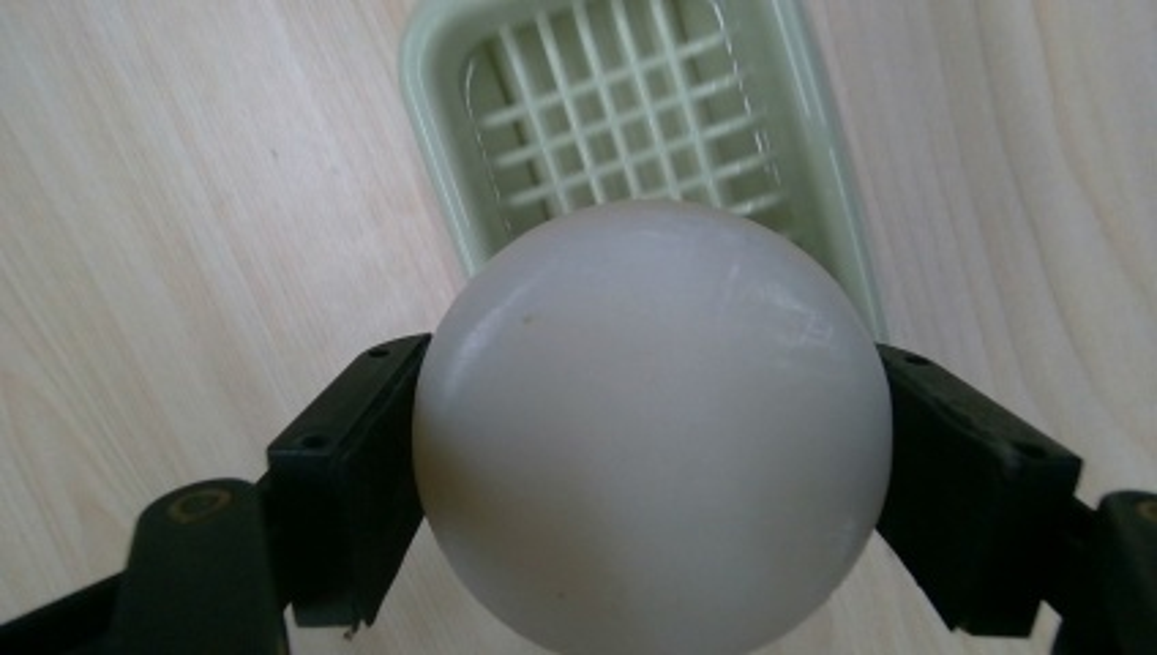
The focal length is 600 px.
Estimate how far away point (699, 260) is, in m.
0.071
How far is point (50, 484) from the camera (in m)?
0.179
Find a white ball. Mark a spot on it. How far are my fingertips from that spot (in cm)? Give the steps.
Where the fingertips would meet: at (624, 361), depth ≈ 11.2 cm
White ball: at (653, 416), depth ≈ 7.1 cm
Forward = object depth - fingertip depth = 7.1 - 11.2 = -4.1 cm
Right of the fingertips ≈ 0.0 cm
Down from the fingertips ≈ 0.4 cm
Distance = √(forward² + right² + down²) = √((-4.1)² + 0.0² + 0.4²) = 4.1 cm
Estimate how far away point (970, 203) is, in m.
0.158
